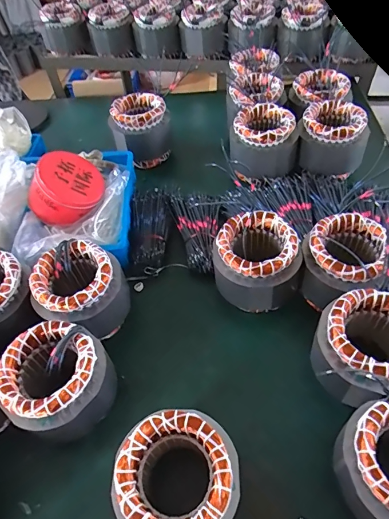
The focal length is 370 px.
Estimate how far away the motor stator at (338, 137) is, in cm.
84.1
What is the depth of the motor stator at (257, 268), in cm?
64.9
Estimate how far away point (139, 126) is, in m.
0.872
